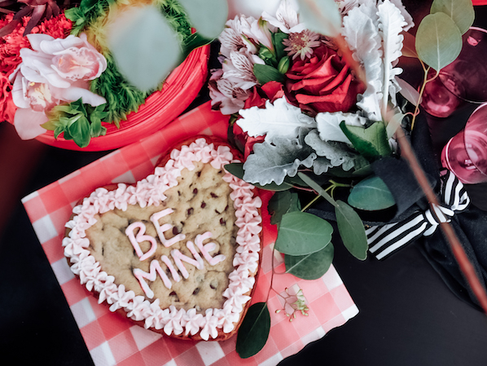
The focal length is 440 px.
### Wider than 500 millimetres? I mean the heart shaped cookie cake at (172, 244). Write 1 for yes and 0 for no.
0

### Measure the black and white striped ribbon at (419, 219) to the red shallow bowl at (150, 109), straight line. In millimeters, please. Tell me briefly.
Best guess: 320 millimetres.

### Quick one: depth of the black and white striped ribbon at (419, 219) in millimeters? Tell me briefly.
About 481 millimetres from the camera.

